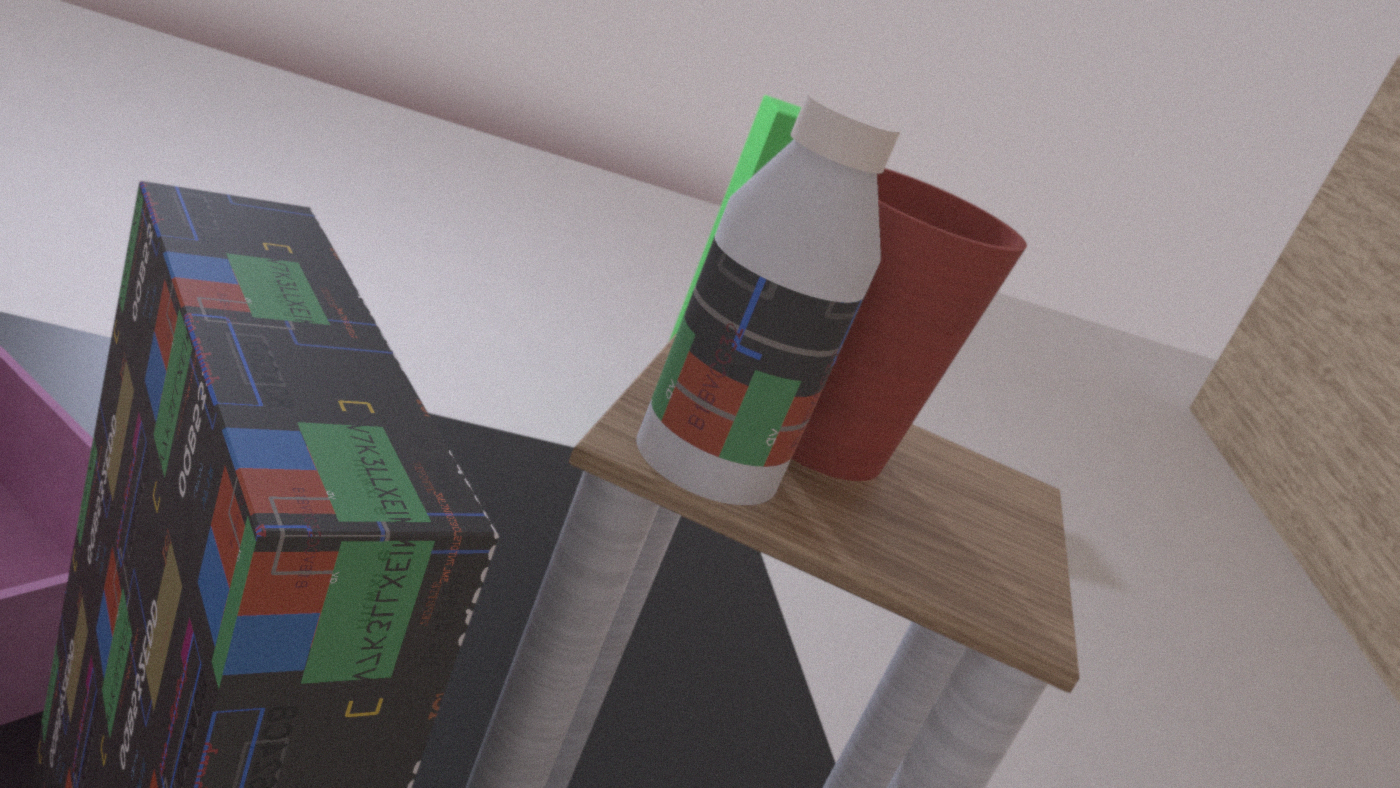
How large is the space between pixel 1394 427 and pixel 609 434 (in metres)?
3.930

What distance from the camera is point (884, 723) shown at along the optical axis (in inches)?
20.74

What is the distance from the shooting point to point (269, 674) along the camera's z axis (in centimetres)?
27.9

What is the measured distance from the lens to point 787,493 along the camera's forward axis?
0.407 meters

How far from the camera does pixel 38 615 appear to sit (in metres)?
0.526

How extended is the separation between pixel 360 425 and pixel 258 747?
0.082 m

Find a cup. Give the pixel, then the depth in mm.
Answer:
[906,323], 399 mm

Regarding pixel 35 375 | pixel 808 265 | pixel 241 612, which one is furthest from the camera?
pixel 35 375

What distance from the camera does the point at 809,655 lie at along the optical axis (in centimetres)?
242.5

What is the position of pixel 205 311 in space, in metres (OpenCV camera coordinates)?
(-0.137, -0.023, 0.334)

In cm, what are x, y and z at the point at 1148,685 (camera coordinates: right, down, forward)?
(104.9, 68.2, 282.1)

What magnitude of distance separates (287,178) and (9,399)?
127.52 inches

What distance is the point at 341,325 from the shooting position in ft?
1.168

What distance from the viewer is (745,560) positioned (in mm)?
906

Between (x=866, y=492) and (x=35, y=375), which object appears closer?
(x=866, y=492)

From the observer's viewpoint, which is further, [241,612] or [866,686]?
[866,686]

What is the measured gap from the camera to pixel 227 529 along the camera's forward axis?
0.277 m

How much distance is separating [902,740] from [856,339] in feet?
0.694
